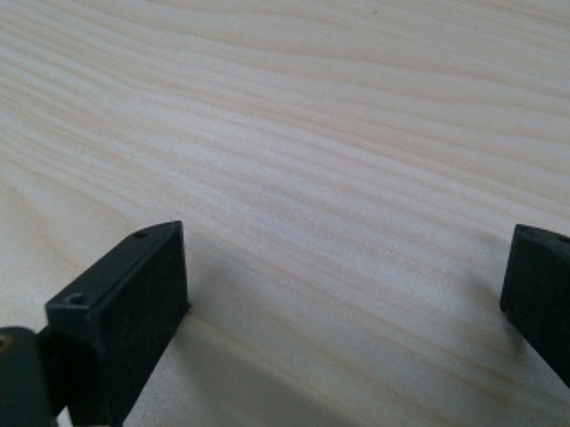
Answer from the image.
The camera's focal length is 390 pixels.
Distance from camera to the spot at pixel [268, 299] minus distance to the spot at pixel [517, 237]: what is it, in m? Use a full sentence. Taking the spot at pixel [517, 237] as the reference, the spot at pixel [268, 299] is farther away by 0.023 metres.
Is the spot at pixel [328, 196] less than 0.08 metres away from where the picture was taken? Return a boolean. False
Estimate the camera's range to the spot at pixel [63, 96]. Measure in m. Use a full sentence. The scene depth at the spot at pixel [63, 96] is 0.141 metres.
please estimate depth for the spot at pixel [469, 397]
Measure in m. Use a full sentence. The camera sees the spot at pixel [469, 397] at a depth of 0.088 metres.
What's the depth to the spot at pixel [52, 84], in m? Tell me briefly. The depth of the spot at pixel [52, 84] is 0.144 metres.
Depth reading at the spot at pixel [424, 255], in m? Use a full sentence. The range from the camera to the spot at pixel [424, 255] is 0.105 metres.
Give me the direct distance from the spot at pixel [328, 196] to the spot at pixel [469, 397]. Measure in m. Use a full sentence. From the spot at pixel [328, 196] to the spot at pixel [469, 397] it is 0.063 metres.
